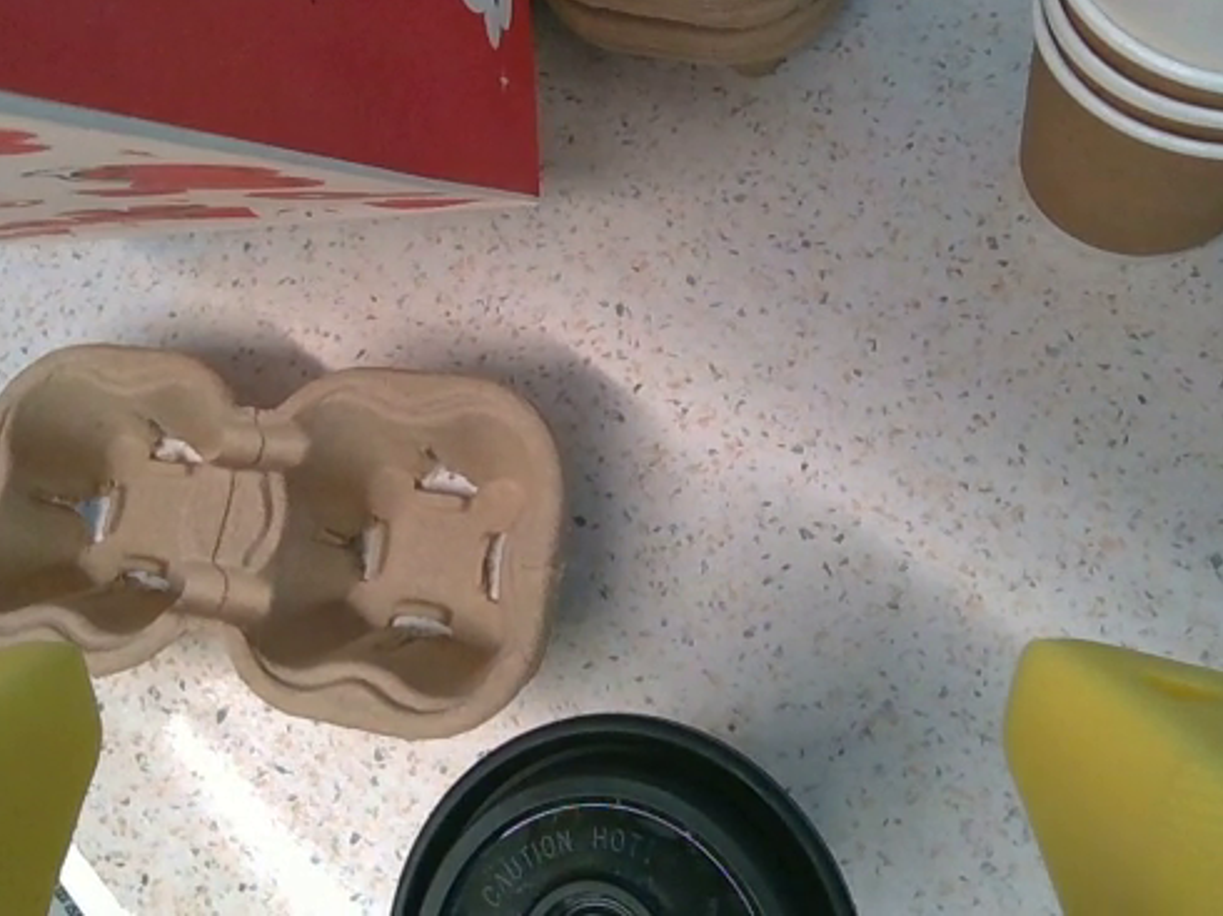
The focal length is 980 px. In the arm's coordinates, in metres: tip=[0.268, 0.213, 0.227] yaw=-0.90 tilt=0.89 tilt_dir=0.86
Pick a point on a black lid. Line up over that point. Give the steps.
Black lid: at (597, 814)
Spot straight below the gripper: (675, 717)
Gap right in the image ≈ -0.014 m
Gap up in the image ≈ -0.016 m
Image right, in the arm's axes = (cos(yaw), sin(yaw)) = (cos(-0.90), sin(-0.90)) = (0.622, -0.783)
Image up, in the arm's axes = (-sin(yaw), cos(yaw)) = (0.783, 0.622)
Move = gap right × image right + gap up × image up = -0.014 × (0.622, -0.783) + (-0.016) × (0.783, 0.622) = (-0.021, 0.001) m
Goal = tip + move = (0.268, 0.213) + (-0.021, 0.001) = (0.247, 0.214) m
Length of the move = √((-0.021)² + 0.001²) = 0.021 m
Lined up to begin with (within 0.02 m)? 0.021 ≥ 0.02, so no
